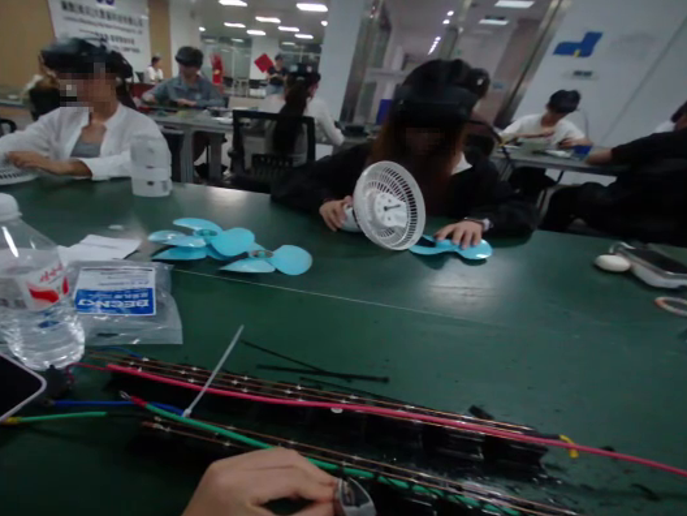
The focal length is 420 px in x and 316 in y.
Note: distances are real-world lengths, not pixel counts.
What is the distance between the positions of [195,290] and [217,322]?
0.121m

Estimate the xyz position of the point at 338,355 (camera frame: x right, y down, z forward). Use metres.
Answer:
(-0.007, 0.157, 0.493)

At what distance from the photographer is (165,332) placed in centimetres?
46.7

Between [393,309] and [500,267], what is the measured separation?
351mm

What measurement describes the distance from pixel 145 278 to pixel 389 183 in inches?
22.63

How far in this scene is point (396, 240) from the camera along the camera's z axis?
3.085ft

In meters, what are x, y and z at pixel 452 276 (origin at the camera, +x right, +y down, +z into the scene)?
(0.191, 0.052, 0.809)

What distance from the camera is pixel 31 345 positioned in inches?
14.93

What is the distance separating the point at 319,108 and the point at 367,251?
2.044 meters

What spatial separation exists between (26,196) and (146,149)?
0.436 m

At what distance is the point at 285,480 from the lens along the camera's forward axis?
0.223 m

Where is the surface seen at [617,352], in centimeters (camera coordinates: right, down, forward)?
(36.7, 17.8, 62.1)

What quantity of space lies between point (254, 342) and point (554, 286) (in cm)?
59.4

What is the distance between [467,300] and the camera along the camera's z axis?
72.2cm

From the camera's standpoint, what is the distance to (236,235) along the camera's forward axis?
0.772 meters

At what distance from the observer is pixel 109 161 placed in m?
1.231

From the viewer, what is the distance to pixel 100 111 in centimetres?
145.9

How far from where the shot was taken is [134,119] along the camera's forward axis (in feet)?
4.672
